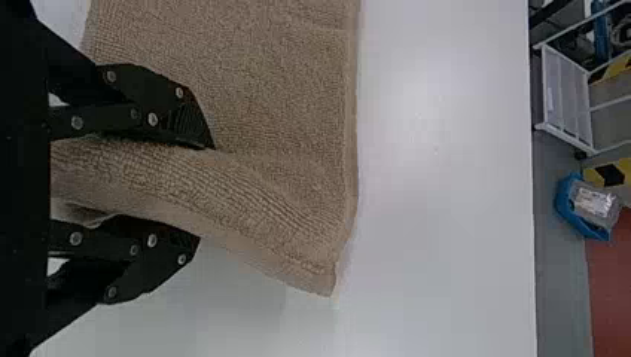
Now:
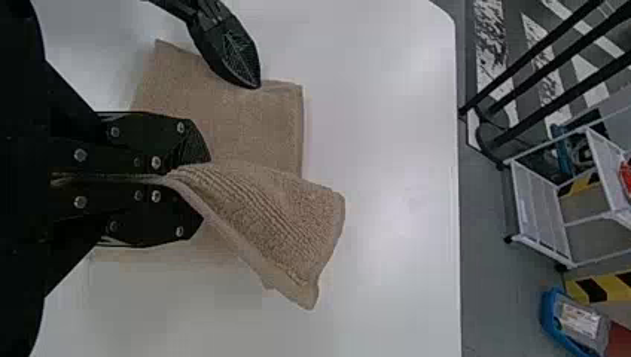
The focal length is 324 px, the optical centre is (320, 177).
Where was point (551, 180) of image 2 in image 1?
[582, 66]
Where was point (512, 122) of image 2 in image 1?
[546, 1]
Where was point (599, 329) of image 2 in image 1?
[611, 208]
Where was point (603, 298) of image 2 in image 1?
[619, 181]
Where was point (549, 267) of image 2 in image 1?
[570, 156]
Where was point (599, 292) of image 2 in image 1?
[616, 176]
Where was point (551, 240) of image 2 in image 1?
[574, 127]
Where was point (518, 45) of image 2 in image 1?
out of view
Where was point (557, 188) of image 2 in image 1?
[588, 73]
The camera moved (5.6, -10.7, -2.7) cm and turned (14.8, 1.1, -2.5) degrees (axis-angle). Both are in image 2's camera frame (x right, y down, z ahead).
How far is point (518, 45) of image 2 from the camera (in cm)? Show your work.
Match in image 1: out of view, so can't triangulate
Depth ≈ 319.9 cm
